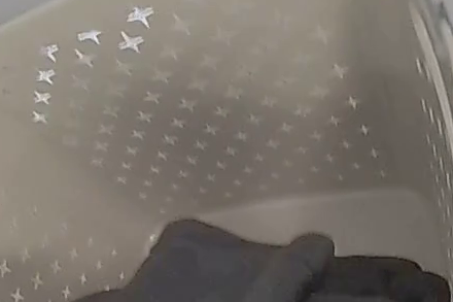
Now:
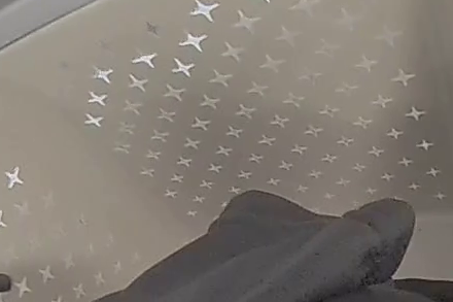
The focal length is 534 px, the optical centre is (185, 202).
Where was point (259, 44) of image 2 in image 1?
[197, 45]
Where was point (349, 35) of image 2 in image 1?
[284, 34]
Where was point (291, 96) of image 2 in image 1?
[231, 89]
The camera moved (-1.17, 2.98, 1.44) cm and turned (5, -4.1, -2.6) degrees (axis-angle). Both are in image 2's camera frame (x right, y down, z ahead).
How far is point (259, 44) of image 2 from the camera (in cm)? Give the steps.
Same point in image 1: (197, 45)
Lens distortion: small
Without the rotation = (197, 45) rotated by (-5, 4.1, 2.6) degrees = (241, 95)
Shift in y = 95 − 44 = 51 px
Pixels from centre = 95 − 202 = -107 px
Depth = (focal length × move down − pixels from centre × move ahead) ÷ shift = (534 × 2.98 − (-107) × 1.44) ÷ 51 = (1591.32 − (-154.08)) ÷ 51 = 1745.4 ÷ 51 = 34.2 cm
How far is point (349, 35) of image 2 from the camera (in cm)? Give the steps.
Same point in image 1: (284, 34)
Lens distortion: too large to triangulate
Depth by eye ≈ 32.1 cm
